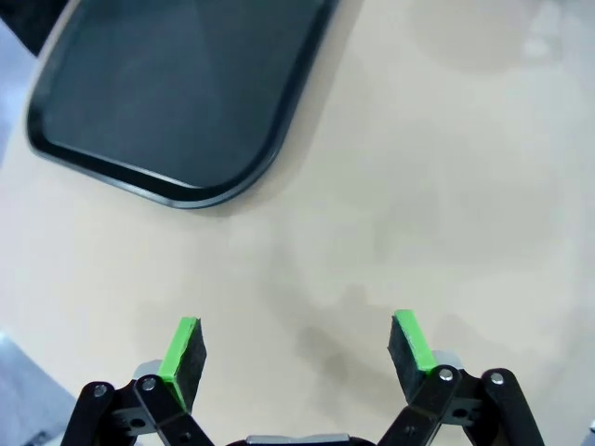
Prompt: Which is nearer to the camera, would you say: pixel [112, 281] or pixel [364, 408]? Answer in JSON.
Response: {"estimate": "pixel [364, 408]"}

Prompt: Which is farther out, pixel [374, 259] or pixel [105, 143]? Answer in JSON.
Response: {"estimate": "pixel [105, 143]"}

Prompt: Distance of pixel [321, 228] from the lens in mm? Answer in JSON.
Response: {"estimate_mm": 193}

